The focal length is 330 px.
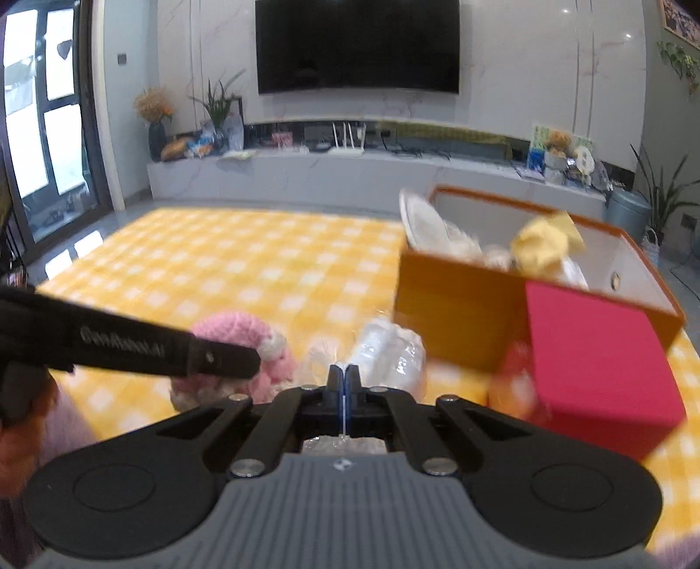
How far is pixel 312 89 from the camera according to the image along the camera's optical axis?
5.636 feet

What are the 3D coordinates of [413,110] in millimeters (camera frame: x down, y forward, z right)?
(-1051, 1626, 379)

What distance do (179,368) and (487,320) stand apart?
237 mm

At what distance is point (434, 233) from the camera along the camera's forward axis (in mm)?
315

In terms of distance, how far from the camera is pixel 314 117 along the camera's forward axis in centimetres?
182.2

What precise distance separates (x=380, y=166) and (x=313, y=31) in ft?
3.045

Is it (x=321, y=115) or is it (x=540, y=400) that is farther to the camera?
(x=321, y=115)

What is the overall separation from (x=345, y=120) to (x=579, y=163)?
4.567 ft

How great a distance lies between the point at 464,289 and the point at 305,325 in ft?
0.597

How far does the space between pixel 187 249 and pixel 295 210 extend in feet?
4.527

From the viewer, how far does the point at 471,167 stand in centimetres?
151.8

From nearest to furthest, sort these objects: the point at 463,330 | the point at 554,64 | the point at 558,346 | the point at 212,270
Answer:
1. the point at 558,346
2. the point at 463,330
3. the point at 212,270
4. the point at 554,64

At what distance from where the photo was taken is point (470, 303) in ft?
0.851

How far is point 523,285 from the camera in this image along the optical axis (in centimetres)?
23.0

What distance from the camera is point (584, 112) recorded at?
4.085 ft

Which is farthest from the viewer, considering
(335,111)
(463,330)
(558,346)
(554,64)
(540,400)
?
(335,111)

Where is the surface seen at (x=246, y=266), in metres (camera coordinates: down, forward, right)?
(-0.042, 0.471, -0.148)

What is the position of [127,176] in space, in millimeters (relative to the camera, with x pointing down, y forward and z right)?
(-973, 2116, -1805)

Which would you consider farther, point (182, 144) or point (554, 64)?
point (182, 144)

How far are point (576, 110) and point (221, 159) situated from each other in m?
2.192

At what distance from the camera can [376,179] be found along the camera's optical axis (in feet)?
5.505

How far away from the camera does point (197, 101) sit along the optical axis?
6.175 feet
